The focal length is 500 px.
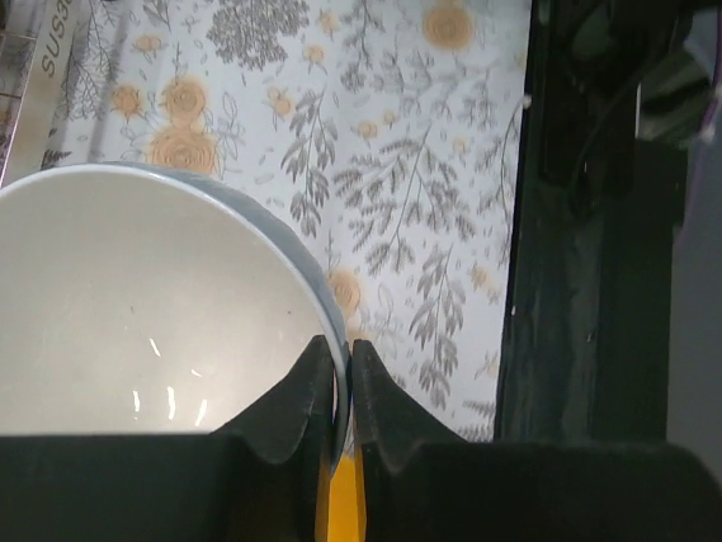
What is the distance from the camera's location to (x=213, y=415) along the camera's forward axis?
6.89 inches

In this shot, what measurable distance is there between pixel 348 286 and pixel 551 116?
0.201m

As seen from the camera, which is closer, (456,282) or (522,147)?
(456,282)

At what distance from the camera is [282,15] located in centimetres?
36.7

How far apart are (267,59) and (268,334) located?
0.260m

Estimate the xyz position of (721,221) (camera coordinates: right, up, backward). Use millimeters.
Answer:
(272, 37, -381)

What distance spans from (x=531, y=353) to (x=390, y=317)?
0.330ft

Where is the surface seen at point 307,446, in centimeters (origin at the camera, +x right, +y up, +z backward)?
(-0.9, -2.9, -8.2)

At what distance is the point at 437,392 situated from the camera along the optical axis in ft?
1.071

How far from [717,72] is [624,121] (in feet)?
0.328

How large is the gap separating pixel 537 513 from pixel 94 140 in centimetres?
36.9

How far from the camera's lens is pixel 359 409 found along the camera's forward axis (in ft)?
0.323

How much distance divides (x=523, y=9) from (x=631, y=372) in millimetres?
285

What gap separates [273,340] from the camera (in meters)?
0.167

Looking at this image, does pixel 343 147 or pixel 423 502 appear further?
pixel 343 147

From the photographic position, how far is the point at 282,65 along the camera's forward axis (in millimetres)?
359

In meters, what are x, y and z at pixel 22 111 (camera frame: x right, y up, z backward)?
(-0.177, 0.084, -0.255)

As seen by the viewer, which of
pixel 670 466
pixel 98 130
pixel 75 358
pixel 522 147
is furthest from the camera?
pixel 522 147

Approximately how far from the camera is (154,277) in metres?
0.166

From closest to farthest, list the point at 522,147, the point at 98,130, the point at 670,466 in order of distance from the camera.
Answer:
the point at 670,466, the point at 98,130, the point at 522,147

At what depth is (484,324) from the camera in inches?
13.38

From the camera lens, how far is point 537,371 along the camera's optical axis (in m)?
0.339
